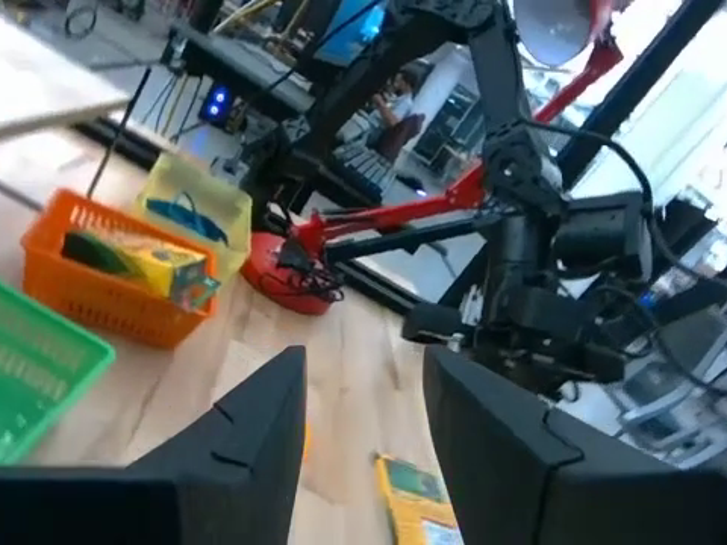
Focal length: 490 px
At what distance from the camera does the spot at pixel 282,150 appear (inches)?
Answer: Roughly 26.3 inches from the viewpoint.
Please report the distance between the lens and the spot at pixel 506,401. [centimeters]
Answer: I'd estimate 7.9 centimeters.
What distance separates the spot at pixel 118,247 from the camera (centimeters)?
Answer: 37.2 centimeters or so.
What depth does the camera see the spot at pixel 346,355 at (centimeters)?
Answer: It's 60.1 centimeters away.
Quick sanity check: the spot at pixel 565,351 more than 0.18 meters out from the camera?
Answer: Yes.
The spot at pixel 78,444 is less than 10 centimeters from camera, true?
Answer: No.
